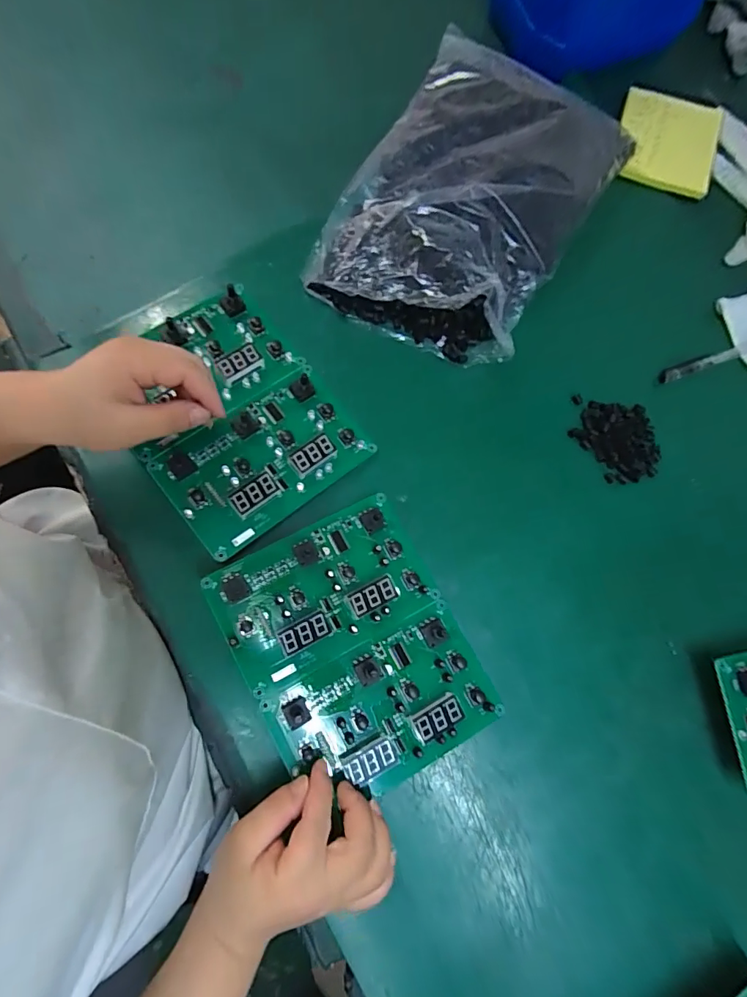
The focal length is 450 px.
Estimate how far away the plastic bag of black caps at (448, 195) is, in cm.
41.0
